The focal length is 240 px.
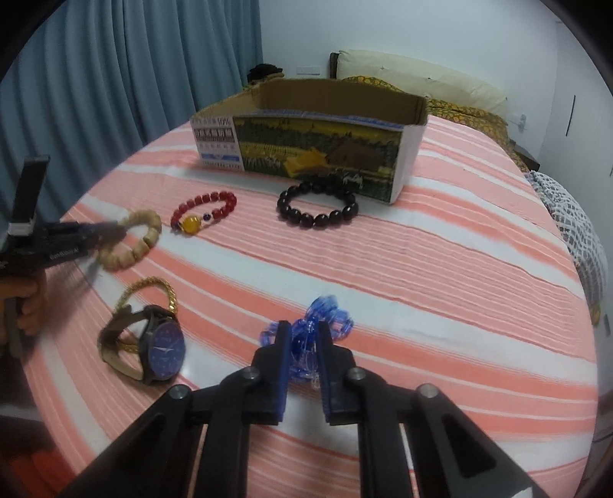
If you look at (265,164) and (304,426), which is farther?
(265,164)

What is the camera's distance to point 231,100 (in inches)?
12.25

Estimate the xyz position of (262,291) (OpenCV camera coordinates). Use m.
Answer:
(-0.028, 0.020, 0.168)

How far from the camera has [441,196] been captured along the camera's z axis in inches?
9.16

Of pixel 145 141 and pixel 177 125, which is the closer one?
pixel 145 141

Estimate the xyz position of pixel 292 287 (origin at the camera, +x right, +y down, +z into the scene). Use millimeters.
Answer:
(-6, 16, 169)

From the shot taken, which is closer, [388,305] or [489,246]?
[388,305]

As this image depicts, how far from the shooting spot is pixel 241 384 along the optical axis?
2.67 inches

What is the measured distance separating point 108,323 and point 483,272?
0.303 meters

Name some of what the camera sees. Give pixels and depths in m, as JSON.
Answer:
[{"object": "cardboard box", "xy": [314, 149], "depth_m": 0.217}, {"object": "wristwatch", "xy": [153, 344], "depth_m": 0.108}]

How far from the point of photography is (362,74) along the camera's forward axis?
155.5 centimetres

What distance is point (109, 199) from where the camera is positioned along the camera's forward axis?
29.3 centimetres

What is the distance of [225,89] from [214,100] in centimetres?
14.5

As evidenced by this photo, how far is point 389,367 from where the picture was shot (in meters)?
0.126

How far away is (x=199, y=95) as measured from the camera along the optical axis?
1.304 metres

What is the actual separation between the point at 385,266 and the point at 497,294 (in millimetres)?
108

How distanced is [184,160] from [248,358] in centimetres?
34.9

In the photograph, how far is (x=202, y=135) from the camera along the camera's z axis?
264 mm
